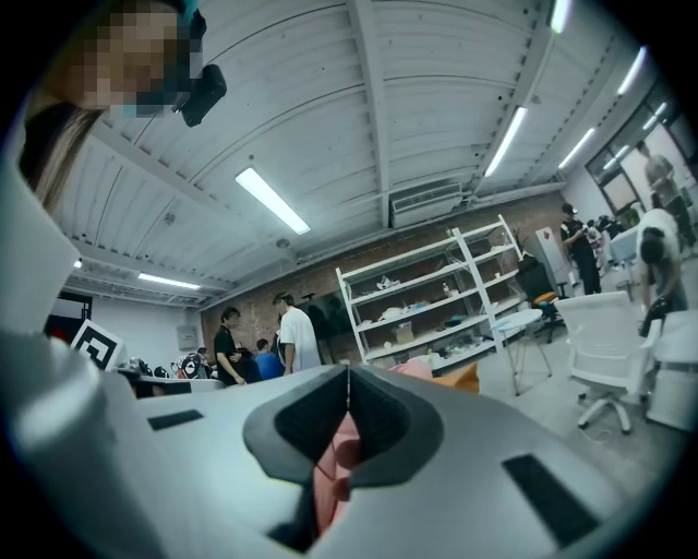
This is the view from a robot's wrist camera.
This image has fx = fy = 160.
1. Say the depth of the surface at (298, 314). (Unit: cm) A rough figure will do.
around 161 cm
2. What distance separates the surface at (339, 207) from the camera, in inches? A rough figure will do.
around 94 in
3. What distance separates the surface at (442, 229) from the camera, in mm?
around 2919 mm
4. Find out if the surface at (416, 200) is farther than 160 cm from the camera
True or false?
true
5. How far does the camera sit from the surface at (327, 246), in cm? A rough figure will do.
around 327 cm
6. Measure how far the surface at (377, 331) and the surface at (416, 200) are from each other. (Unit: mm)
around 2289 mm
